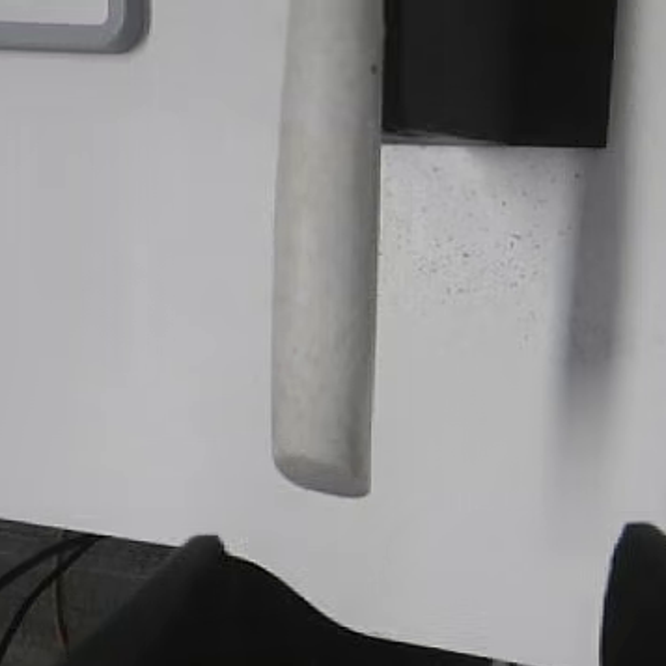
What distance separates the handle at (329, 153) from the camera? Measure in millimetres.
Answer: around 168 millimeters
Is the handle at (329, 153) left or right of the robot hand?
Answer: left
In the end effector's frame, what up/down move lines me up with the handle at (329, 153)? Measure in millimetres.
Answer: up 47 millimeters
